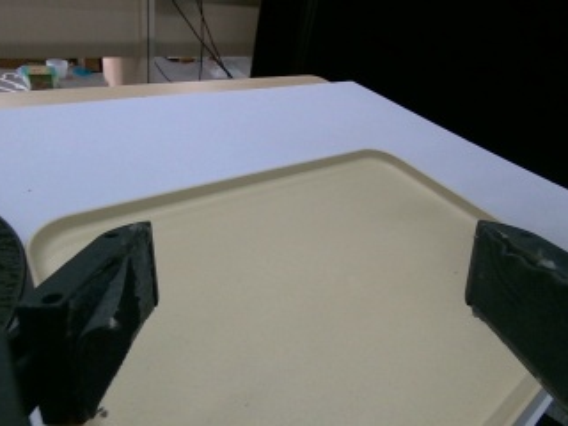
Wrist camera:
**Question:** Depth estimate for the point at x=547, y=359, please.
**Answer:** 7.1 centimeters

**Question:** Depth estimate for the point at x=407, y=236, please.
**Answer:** 33.6 centimeters

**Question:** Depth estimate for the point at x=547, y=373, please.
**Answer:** 7.1 centimeters

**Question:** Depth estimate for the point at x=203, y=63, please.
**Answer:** 126.3 centimeters

